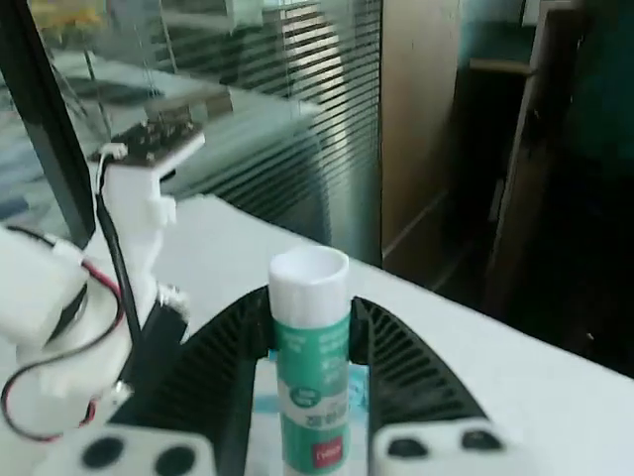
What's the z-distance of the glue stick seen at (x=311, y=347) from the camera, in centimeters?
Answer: About 12.5 cm.
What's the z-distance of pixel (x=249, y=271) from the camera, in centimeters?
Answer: About 60.6 cm.
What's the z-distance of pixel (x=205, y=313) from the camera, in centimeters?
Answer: About 54.0 cm.
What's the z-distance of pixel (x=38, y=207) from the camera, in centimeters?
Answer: About 67.5 cm.
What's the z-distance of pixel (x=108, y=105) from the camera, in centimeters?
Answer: About 72.6 cm.
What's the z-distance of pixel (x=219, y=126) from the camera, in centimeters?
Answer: About 90.5 cm.
